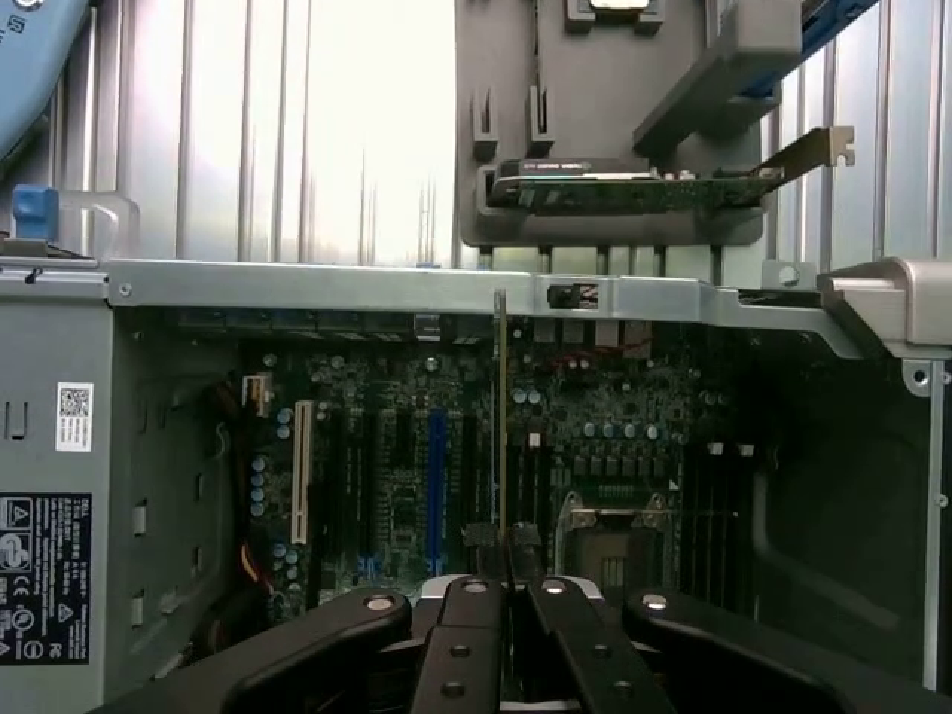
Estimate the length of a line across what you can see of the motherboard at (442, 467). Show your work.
Real size ≈ 27.9 cm
Endpoints: (249, 480), (691, 452)
Apparent size = √((691 - 249)² + (480 - 452)²) = 443 px
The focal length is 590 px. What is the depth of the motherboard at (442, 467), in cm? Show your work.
Depth = focal length × real size / apparent size = 590 × 27.9 / 443 = 37.2 cm
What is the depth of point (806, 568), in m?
0.329
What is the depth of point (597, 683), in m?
0.075
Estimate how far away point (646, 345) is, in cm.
35.0
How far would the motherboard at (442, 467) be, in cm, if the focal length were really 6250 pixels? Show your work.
Depth = focal length × real size / apparent size = 6250 × 27.9 / 443 = 393.6 cm
